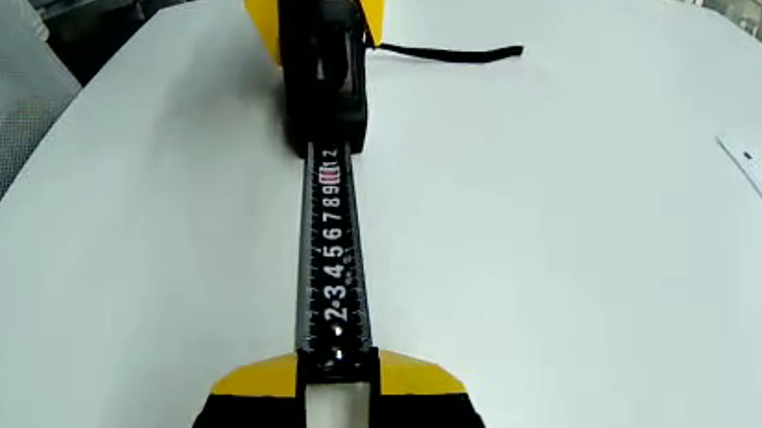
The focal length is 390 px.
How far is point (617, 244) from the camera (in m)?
0.157
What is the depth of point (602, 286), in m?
0.141
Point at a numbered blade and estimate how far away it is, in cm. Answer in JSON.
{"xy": [333, 334], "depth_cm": 12.8}
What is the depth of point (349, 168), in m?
0.196
